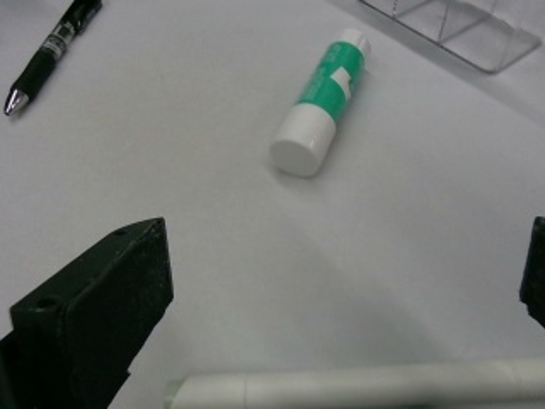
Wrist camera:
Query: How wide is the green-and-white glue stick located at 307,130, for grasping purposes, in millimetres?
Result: 23 millimetres.
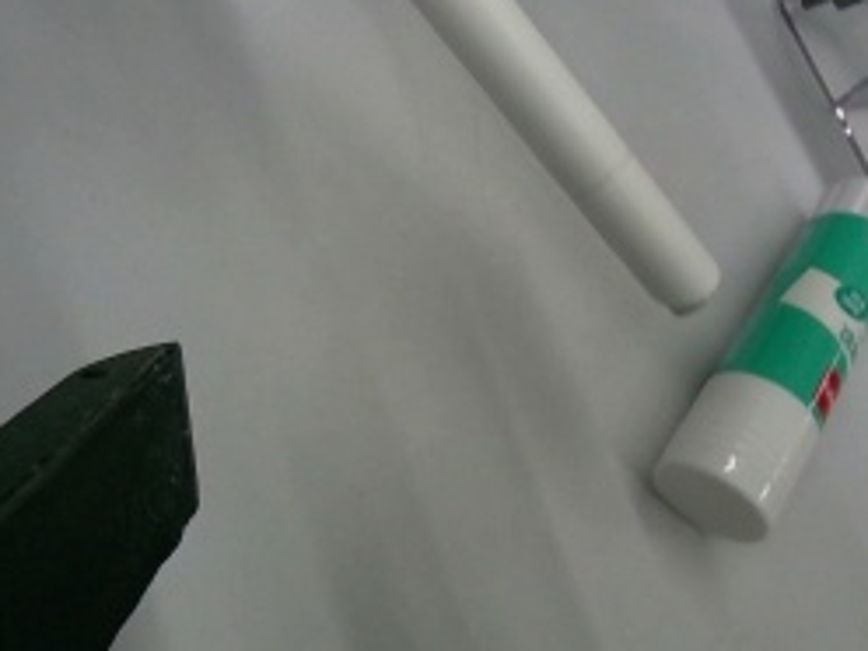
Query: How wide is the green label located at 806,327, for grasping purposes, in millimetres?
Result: 22 millimetres.
